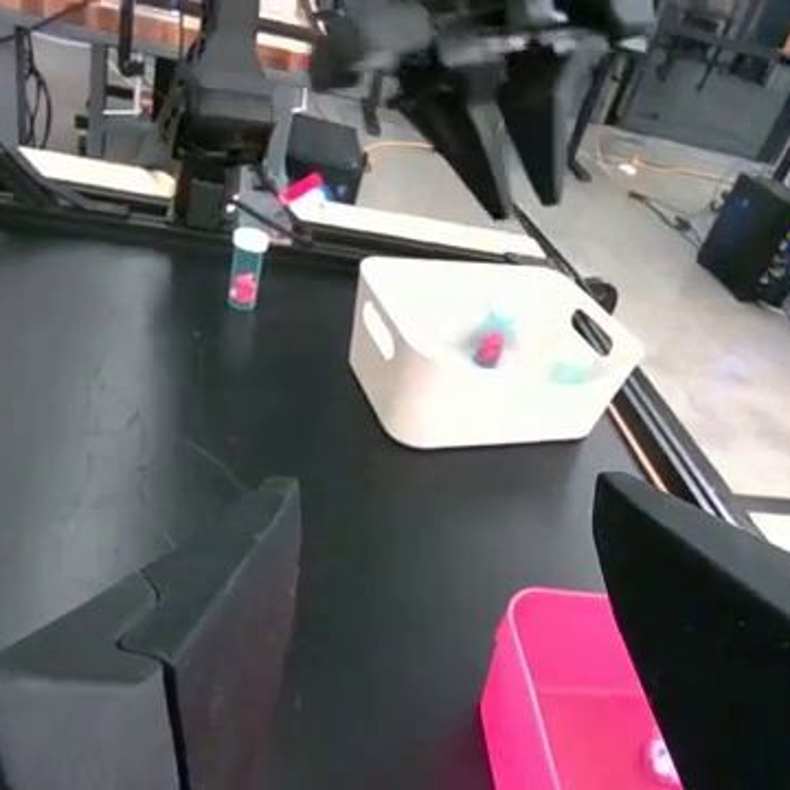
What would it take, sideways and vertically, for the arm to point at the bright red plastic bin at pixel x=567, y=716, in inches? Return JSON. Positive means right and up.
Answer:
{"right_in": 2.9, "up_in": -8.7}
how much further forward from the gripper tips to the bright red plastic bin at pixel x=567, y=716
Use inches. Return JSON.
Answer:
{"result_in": 7.0}
